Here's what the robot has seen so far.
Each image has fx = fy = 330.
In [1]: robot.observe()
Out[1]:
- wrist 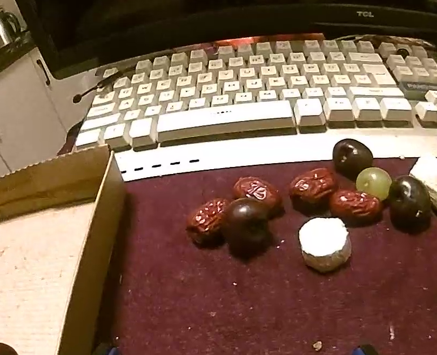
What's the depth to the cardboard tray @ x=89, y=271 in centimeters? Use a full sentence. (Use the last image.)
The distance between the lens and the cardboard tray @ x=89, y=271 is 15 cm.
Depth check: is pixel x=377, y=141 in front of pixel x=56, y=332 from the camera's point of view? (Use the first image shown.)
No.
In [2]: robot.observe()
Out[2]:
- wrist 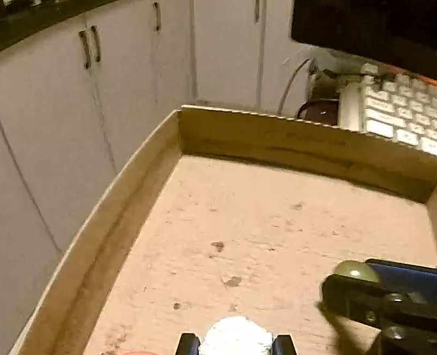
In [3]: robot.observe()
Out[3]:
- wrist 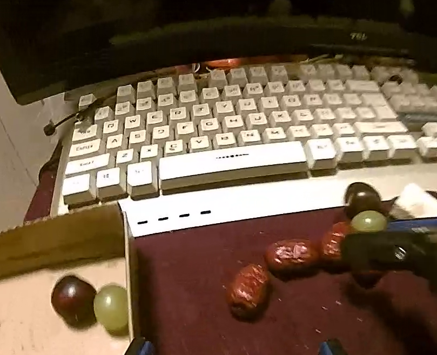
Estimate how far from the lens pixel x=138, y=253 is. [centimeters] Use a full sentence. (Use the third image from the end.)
Along the camera's viewing axis, pixel x=138, y=253 is 19 cm out.
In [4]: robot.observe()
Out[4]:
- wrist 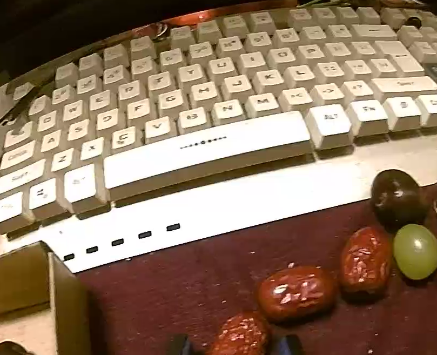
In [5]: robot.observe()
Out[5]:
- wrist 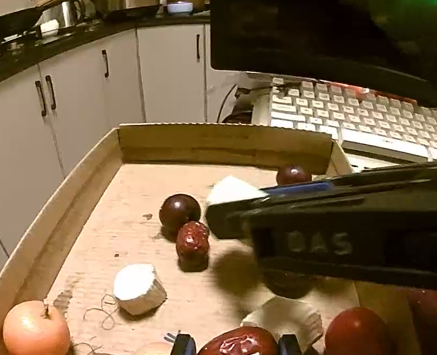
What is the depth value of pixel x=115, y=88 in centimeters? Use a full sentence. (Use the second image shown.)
Measured from the camera, pixel x=115, y=88 is 111 cm away.
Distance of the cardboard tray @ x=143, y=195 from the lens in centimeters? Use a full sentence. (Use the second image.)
The depth of the cardboard tray @ x=143, y=195 is 20 cm.
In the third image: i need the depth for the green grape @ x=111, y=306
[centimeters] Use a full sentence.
The green grape @ x=111, y=306 appears at a camera distance of 16 cm.
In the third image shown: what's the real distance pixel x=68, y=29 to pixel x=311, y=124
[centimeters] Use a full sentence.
The segment joining pixel x=68, y=29 and pixel x=311, y=124 has a length of 23 cm.
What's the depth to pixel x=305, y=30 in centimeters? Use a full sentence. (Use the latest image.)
The estimated depth of pixel x=305, y=30 from the camera is 40 cm.
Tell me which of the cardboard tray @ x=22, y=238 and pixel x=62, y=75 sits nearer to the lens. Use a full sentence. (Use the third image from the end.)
Of the cardboard tray @ x=22, y=238 and pixel x=62, y=75, the one in front from the camera's view is the cardboard tray @ x=22, y=238.
